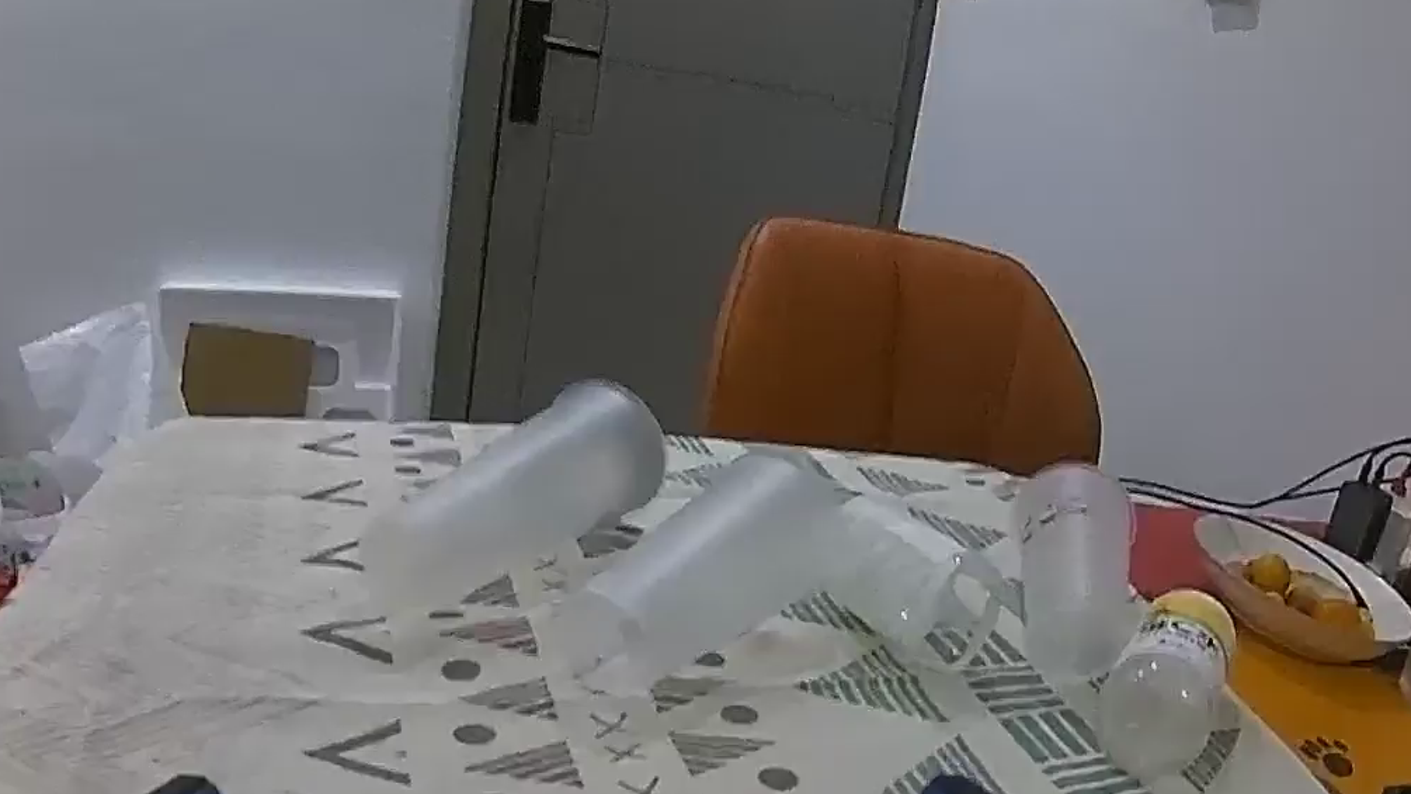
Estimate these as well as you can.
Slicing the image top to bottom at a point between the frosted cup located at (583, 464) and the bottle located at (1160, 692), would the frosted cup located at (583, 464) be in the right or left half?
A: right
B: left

B

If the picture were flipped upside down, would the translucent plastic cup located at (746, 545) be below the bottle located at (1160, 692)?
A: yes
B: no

A

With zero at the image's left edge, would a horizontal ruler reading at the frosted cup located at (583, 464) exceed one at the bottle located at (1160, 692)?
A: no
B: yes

A

